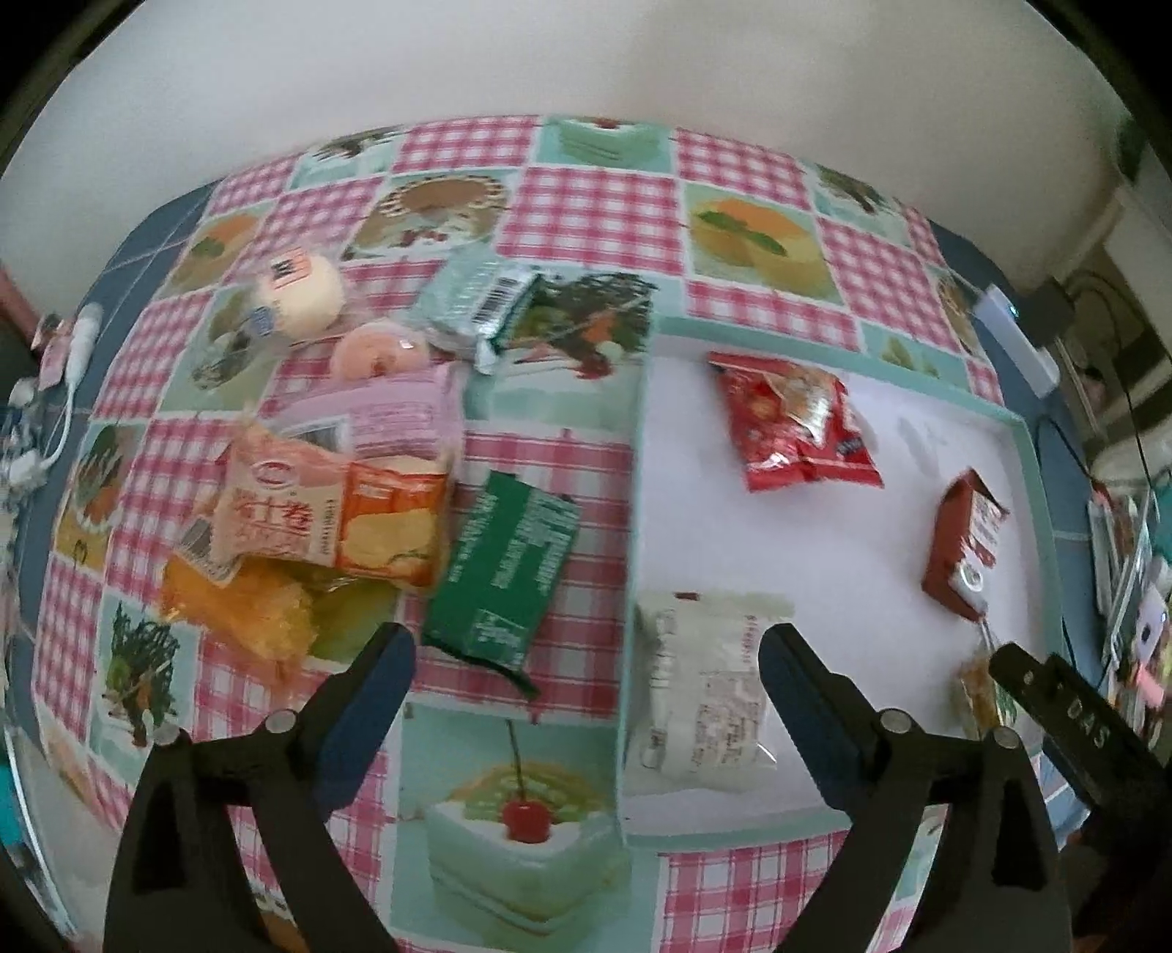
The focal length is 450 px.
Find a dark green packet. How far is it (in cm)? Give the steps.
Position in the image: (490, 603)
Endpoints: (477, 664), (547, 492)
Apparent size = sqrt((547 - 477)^2 + (664 - 492)^2) = 186 px
Real size ≈ 7.0 cm
Depth = focal length * real size / apparent size = 450 * 7.0 / 186 = 16.9 cm
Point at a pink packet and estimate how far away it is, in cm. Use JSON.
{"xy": [412, 411], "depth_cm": 18.0}
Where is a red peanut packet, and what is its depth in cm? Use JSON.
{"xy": [791, 421], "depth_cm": 17.3}
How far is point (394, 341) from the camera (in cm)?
19.2
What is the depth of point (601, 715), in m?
0.17
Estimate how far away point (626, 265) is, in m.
0.26
